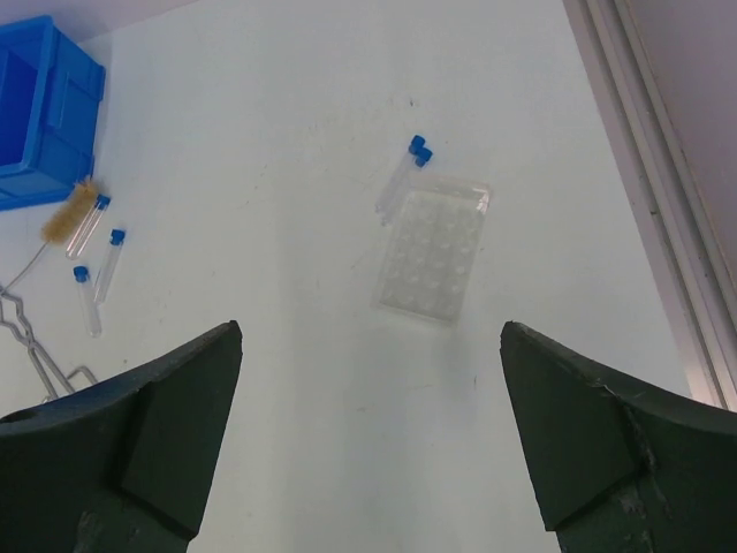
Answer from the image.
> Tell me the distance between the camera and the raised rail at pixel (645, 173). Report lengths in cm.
40.8
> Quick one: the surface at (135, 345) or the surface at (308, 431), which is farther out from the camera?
surface at (135, 345)
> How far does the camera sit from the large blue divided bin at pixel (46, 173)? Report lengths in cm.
49.4
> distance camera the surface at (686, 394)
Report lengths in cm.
35.4
